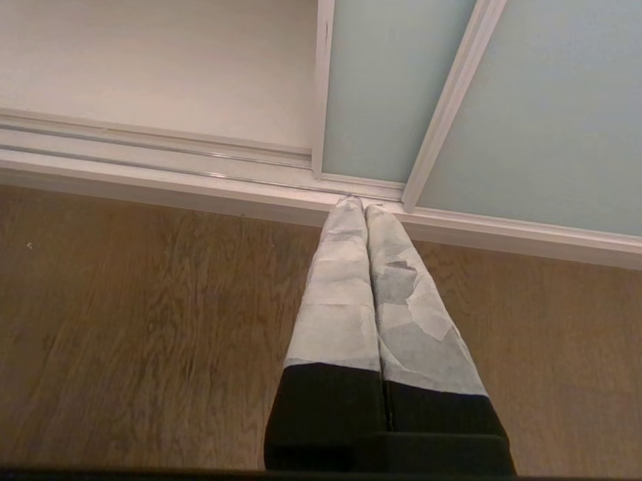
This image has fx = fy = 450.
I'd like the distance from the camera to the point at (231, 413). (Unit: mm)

654 mm.

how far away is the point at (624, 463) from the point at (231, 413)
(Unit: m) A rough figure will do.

0.58 m.

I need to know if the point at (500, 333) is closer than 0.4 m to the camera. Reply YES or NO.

NO.

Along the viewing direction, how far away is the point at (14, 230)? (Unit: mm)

758 mm.

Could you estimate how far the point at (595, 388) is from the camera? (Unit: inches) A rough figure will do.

27 in.

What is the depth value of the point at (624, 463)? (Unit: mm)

655 mm.

